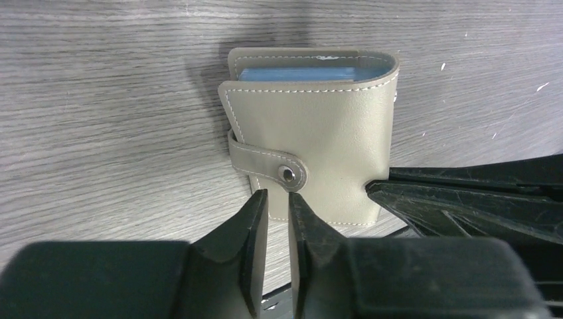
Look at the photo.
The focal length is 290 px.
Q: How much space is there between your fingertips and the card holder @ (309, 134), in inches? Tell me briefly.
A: From the fingertips, the distance to the card holder @ (309, 134) comes to 1.6 inches.
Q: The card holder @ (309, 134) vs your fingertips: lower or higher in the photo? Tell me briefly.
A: In the photo, the card holder @ (309, 134) appears higher than the fingertips.
